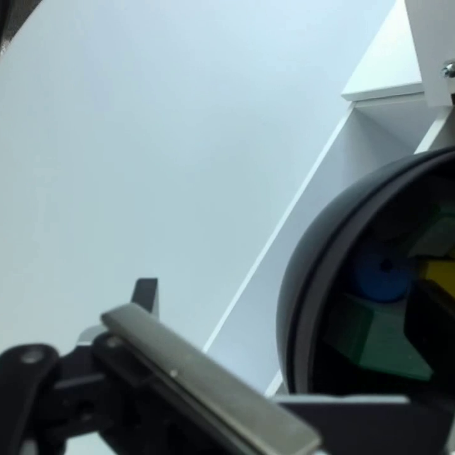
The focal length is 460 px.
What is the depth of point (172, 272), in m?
0.435
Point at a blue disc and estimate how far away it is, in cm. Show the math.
Location: (382, 270)
Endpoints: (366, 298), (390, 251)
Span in the image = sqrt((390 - 366)**2 + (298 - 251)**2) = 53 px
True span ~ 2.5 cm
Depth = focal length * true span / span in the image = 460 * 2.5 / 53 = 21.7 cm
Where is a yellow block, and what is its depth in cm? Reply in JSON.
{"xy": [452, 273], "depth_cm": 22.4}
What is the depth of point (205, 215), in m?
0.428
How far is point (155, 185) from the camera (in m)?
0.415
